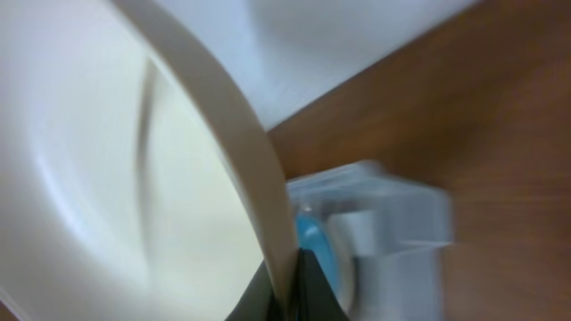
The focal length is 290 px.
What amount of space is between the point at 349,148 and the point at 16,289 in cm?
47.3

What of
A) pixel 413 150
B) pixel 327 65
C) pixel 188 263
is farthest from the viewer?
pixel 327 65

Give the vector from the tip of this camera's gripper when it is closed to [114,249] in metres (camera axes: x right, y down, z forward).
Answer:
(-0.102, 0.020, 0.080)

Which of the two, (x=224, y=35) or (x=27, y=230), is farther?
(x=224, y=35)

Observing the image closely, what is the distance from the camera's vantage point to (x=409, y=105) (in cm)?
42.6

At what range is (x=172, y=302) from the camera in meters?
0.163

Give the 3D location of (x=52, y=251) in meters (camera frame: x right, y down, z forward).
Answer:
(-0.138, 0.055, 0.171)

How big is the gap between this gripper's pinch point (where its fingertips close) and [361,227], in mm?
412

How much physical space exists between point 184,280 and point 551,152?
337mm

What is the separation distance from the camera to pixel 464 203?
0.338 meters

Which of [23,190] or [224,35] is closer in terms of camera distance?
[23,190]

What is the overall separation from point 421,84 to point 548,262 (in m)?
0.256

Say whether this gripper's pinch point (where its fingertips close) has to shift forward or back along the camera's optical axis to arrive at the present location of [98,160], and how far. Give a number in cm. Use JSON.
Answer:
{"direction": "forward", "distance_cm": 6.7}

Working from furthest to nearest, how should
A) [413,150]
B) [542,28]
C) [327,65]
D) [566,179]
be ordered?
[327,65]
[413,150]
[542,28]
[566,179]

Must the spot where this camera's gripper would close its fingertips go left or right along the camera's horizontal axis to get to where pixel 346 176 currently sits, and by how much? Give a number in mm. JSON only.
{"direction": "right", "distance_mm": 76}

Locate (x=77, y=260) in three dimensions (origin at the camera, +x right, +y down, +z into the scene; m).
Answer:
(-0.125, 0.062, 0.174)

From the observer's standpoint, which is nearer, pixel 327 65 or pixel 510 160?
pixel 510 160

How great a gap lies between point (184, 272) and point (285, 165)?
1.989 feet

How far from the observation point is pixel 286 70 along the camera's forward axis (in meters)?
0.551

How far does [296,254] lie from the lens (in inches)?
3.42

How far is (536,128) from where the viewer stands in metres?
0.284

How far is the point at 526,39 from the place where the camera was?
11.90 inches

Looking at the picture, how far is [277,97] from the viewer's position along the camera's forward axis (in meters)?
0.671

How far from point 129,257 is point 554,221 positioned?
0.353 m

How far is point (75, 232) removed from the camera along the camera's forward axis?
6.91 inches

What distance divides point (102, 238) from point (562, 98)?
0.399 meters

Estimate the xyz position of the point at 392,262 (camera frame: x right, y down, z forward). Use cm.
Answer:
(15.8, 14.9, 41.6)
